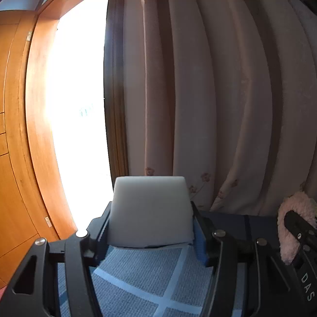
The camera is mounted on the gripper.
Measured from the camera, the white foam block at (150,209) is 95 millimeters away.
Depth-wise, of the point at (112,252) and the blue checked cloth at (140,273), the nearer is the blue checked cloth at (140,273).
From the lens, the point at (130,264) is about 162 millimeters away.
